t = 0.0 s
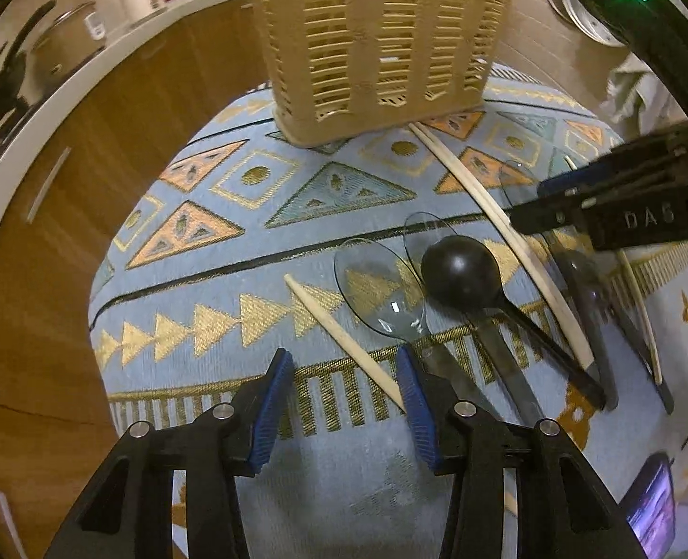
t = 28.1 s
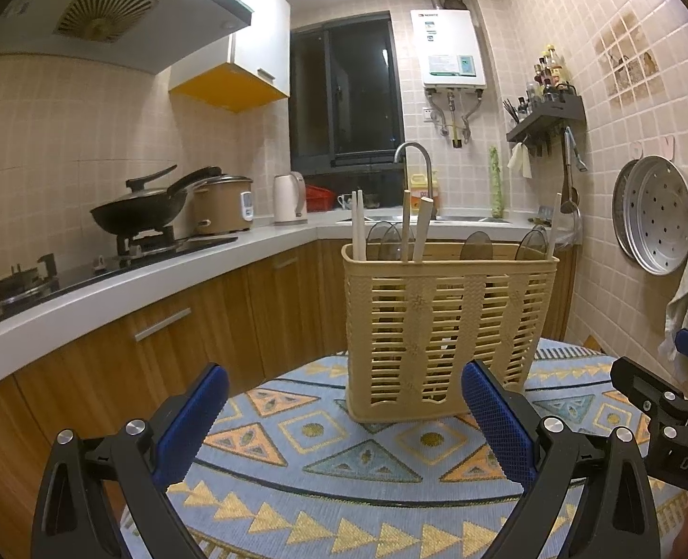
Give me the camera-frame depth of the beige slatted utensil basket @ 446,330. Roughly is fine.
approximately 213 mm

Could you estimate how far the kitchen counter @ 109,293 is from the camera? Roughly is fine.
approximately 328 mm

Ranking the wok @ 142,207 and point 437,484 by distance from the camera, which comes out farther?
the wok @ 142,207

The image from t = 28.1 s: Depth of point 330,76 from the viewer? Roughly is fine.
approximately 1501 mm

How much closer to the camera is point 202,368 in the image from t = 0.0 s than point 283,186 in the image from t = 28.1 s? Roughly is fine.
1125 mm

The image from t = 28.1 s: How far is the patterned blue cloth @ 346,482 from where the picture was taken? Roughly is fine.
approximately 175 mm

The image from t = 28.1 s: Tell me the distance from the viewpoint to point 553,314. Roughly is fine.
approximately 935 mm

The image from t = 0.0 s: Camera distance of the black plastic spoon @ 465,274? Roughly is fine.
approximately 127 mm

